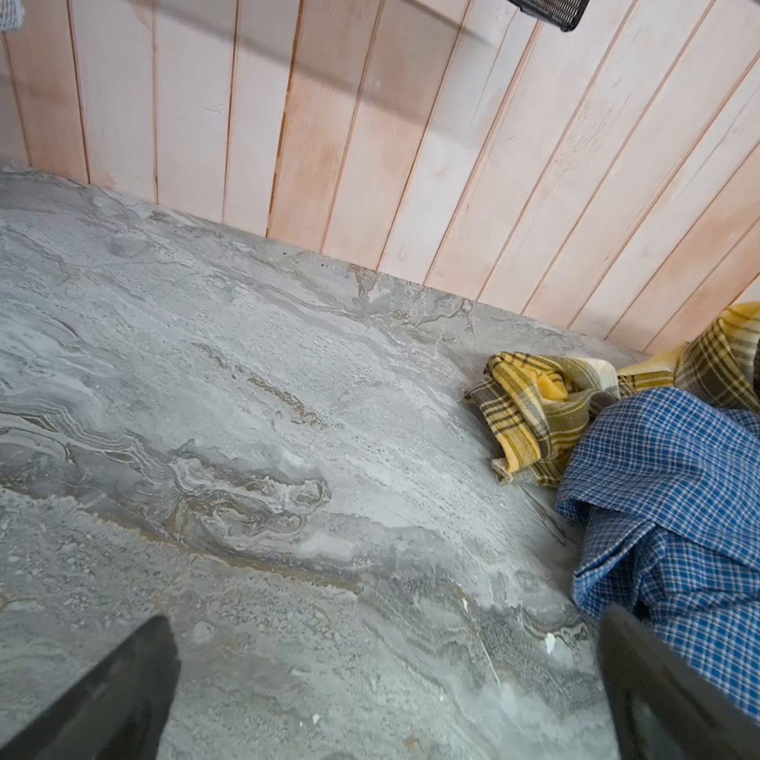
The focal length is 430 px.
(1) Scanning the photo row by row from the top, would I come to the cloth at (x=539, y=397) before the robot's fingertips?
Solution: Yes.
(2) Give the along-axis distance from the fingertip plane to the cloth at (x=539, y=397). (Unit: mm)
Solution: The cloth at (x=539, y=397) is 260 mm ahead.
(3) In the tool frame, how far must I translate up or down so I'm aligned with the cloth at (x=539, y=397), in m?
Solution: Move 0.080 m down.
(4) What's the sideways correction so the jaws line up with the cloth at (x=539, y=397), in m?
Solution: Something like 0.134 m to the right.
